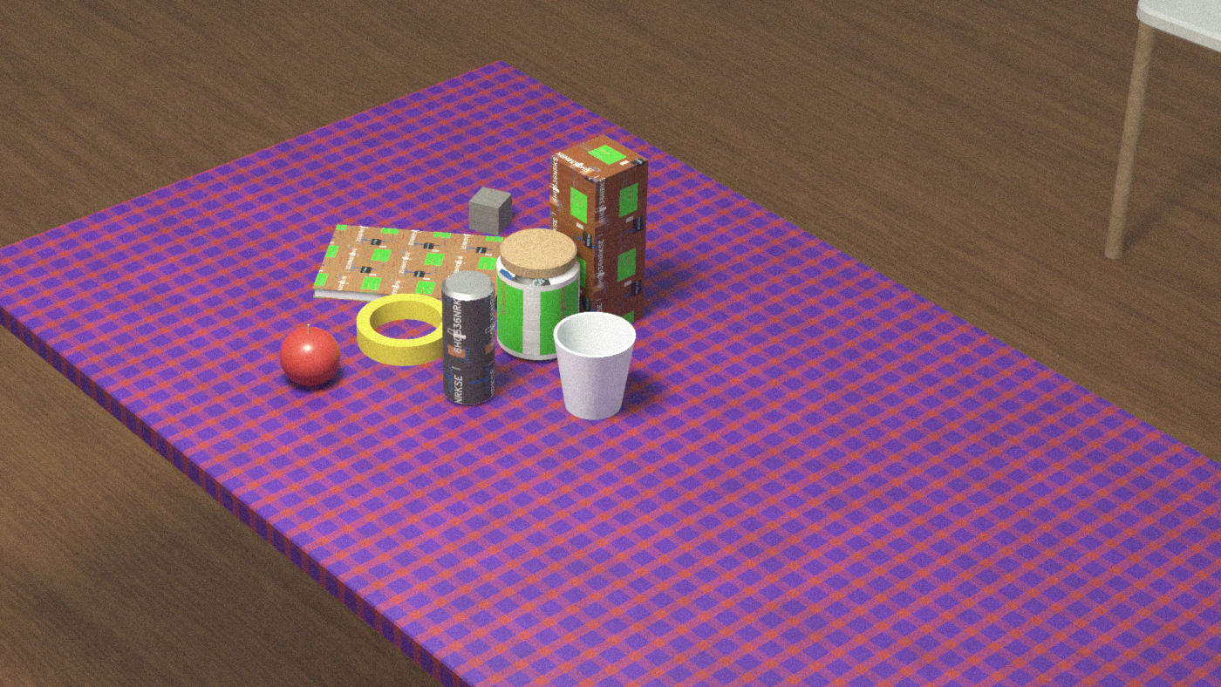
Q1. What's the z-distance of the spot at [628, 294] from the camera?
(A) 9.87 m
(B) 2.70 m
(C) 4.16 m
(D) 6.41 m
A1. (B)

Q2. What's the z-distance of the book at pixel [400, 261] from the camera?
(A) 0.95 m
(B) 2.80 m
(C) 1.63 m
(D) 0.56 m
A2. (B)

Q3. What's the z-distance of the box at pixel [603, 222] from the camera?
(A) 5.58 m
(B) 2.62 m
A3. (B)

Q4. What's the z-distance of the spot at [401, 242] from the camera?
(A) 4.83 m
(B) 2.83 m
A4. (B)

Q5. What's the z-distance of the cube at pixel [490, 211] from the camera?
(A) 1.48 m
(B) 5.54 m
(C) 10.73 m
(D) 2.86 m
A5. (D)

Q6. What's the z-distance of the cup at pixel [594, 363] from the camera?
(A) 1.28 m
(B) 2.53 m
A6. (B)

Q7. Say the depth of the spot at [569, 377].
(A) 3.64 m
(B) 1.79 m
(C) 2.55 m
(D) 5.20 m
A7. (C)

